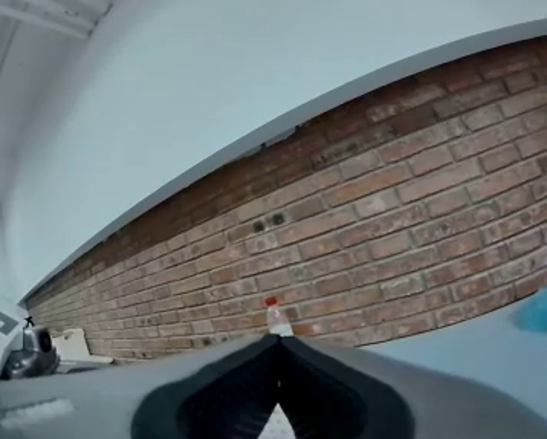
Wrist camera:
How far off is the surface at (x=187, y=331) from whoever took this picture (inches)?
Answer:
~34.7 in
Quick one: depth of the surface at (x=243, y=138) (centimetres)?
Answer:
~60.2 cm
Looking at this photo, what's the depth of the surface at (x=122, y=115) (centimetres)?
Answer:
~81.8 cm
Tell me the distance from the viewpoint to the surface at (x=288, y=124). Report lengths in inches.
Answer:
~23.6 in
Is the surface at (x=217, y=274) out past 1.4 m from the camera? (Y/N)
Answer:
N
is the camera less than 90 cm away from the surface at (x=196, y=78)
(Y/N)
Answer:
Y
